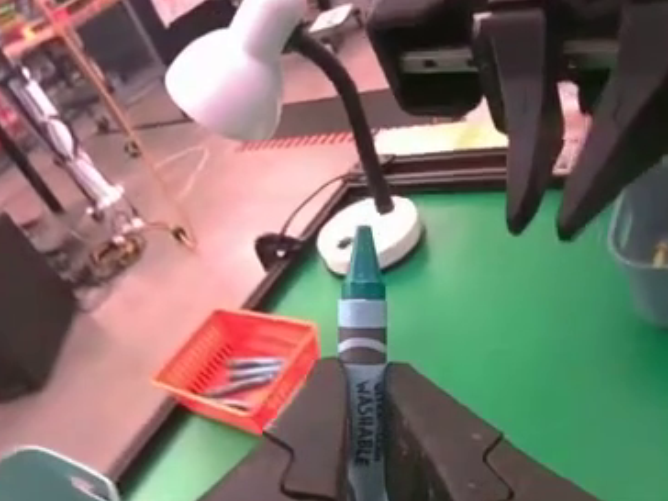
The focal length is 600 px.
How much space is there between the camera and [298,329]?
0.573 metres

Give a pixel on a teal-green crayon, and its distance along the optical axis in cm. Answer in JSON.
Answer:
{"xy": [362, 316], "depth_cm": 10.3}

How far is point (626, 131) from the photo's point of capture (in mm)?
198

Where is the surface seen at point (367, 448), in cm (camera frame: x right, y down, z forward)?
(0.5, 3.2, 9.4)

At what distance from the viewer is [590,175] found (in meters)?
0.197

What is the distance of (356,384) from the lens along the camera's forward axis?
0.319 feet

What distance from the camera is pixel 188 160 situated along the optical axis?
13.068 ft

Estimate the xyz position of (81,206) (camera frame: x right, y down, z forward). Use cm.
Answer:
(-159.8, -27.7, 371.1)

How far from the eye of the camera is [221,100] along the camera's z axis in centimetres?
59.9

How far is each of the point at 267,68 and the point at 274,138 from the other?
312.7cm

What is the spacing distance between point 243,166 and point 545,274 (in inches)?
122.01

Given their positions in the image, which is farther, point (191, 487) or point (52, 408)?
point (52, 408)

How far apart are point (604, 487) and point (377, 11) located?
1.102 ft

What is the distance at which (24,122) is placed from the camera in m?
3.527

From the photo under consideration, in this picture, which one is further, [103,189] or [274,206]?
[103,189]

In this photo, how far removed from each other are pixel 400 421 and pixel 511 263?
1.820ft

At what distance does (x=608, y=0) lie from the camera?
0.219 m

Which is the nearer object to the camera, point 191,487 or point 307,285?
point 191,487
